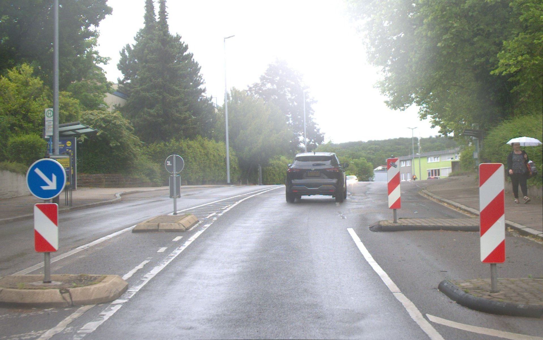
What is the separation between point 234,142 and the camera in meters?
79.9

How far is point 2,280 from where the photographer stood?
401 inches

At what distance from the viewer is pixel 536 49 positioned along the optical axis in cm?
3256

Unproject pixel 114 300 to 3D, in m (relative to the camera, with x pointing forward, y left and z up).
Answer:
(10.02, 1.61, -1.37)

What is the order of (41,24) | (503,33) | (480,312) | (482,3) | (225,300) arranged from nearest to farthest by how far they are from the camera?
1. (480,312)
2. (225,300)
3. (41,24)
4. (482,3)
5. (503,33)

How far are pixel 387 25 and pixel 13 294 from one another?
101 feet

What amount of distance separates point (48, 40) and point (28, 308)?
23305 mm

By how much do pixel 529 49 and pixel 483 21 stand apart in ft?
25.3

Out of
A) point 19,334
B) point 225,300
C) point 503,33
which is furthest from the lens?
point 503,33

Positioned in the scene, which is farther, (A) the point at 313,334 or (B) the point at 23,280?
(B) the point at 23,280

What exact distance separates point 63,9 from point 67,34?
3281 millimetres

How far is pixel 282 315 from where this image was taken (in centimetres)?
932

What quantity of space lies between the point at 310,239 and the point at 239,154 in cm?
6174

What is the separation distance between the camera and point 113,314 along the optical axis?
32.8 feet

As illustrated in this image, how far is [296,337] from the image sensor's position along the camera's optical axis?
8199 mm

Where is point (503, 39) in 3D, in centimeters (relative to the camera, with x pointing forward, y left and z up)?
(3803, -918, 496)

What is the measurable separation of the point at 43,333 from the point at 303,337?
222cm

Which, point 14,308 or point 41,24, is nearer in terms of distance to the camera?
point 14,308

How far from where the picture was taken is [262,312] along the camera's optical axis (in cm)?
943

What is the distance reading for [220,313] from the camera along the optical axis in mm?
9495

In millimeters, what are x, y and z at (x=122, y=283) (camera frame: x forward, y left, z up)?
(10376, 1580, -1242)

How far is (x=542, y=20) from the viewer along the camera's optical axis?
34969 millimetres

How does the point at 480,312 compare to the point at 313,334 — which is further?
the point at 480,312
